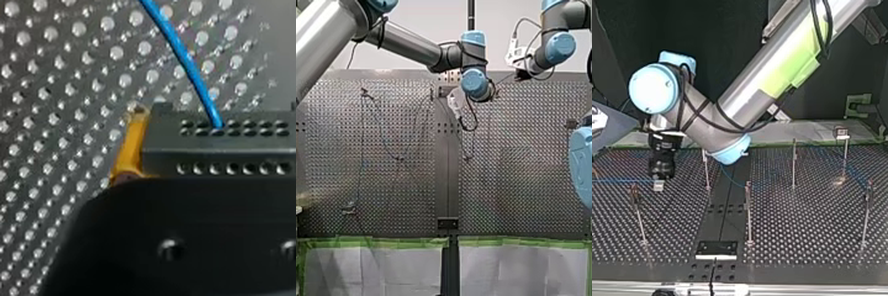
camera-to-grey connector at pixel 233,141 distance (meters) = 0.121
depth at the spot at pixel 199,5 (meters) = 0.318
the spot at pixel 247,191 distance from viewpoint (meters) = 0.087
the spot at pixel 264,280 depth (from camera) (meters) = 0.068
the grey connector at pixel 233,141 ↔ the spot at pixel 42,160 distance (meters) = 0.291
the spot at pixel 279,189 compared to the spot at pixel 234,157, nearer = spot at pixel 279,189
